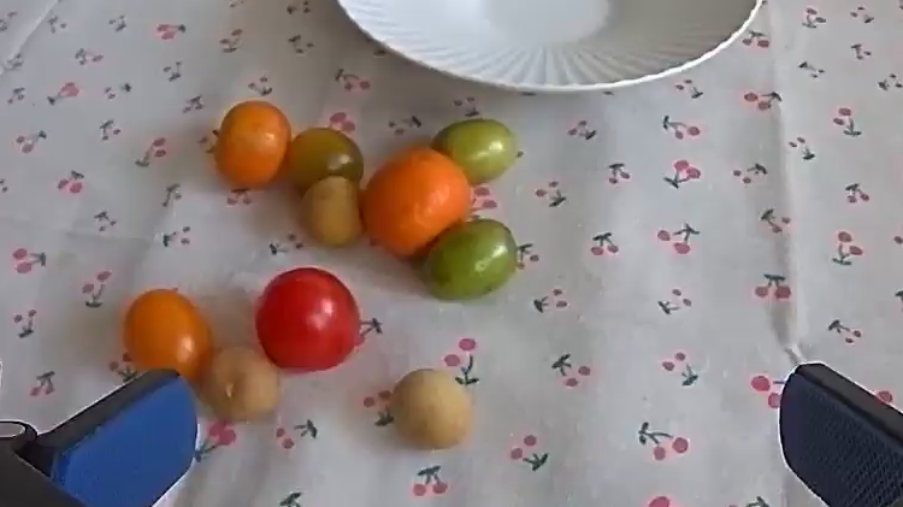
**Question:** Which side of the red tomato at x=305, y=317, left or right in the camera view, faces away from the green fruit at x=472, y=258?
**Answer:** left

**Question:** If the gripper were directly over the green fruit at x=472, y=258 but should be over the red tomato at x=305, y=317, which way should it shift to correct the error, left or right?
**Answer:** left

